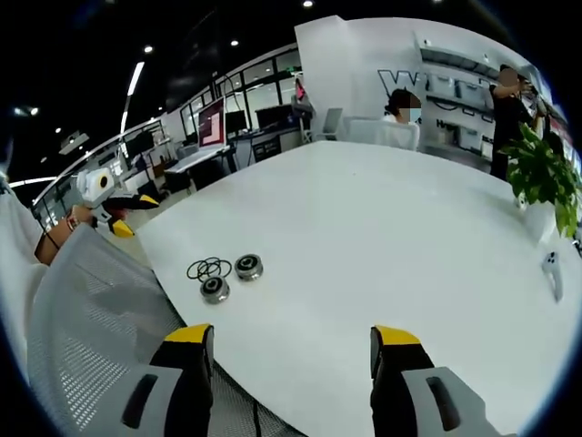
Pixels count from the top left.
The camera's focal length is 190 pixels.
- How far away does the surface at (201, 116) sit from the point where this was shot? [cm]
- About 81.2 cm
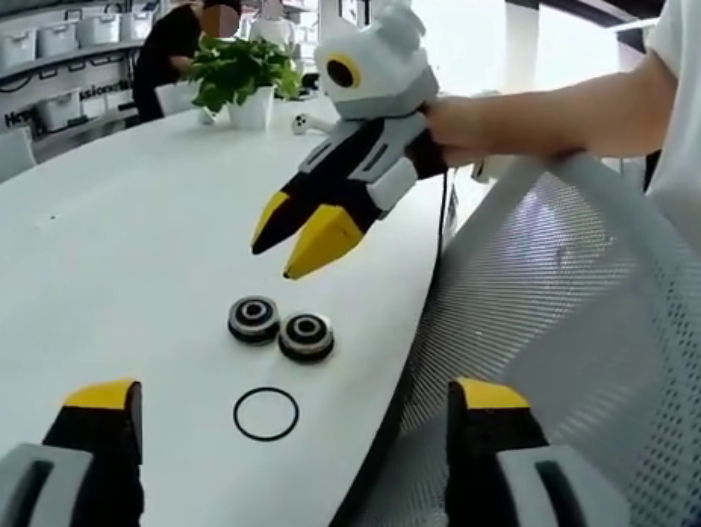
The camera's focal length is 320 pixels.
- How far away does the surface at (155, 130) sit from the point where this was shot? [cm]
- About 87.4 cm
